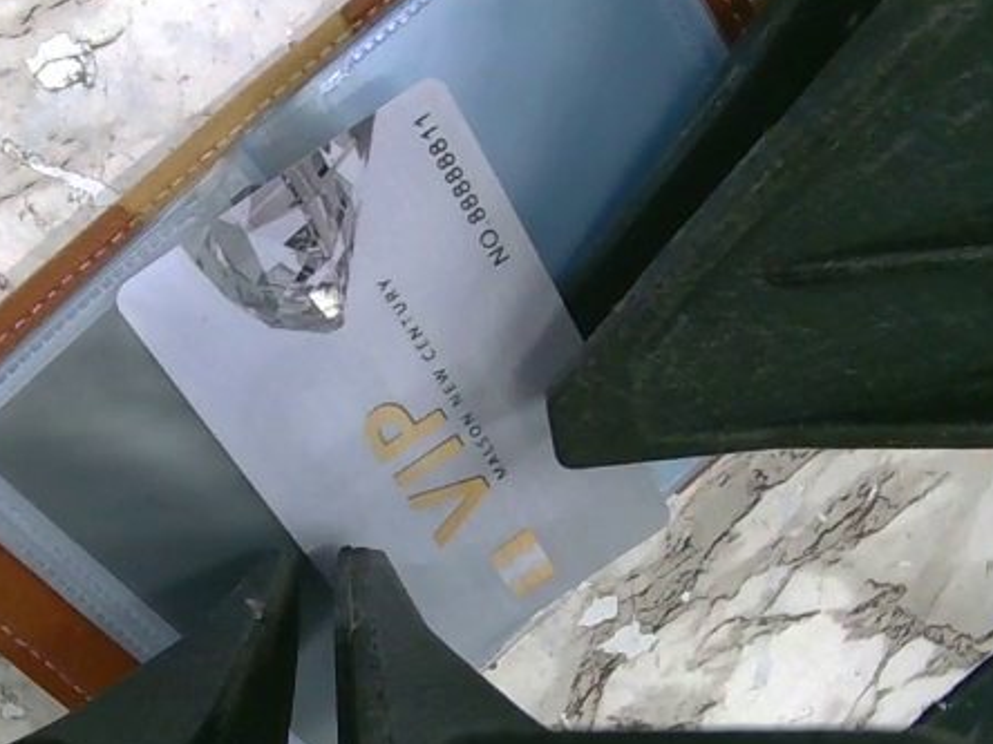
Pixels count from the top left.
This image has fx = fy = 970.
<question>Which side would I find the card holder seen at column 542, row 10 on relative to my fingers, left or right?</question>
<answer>Right.</answer>
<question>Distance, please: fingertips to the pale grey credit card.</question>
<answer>1.5 inches.</answer>
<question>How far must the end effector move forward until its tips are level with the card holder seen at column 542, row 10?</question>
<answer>2.6 inches.</answer>
